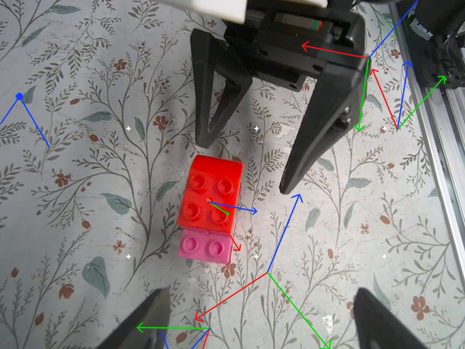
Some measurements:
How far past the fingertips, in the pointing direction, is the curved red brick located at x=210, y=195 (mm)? Approximately 69 mm
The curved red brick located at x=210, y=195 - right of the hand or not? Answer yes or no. No
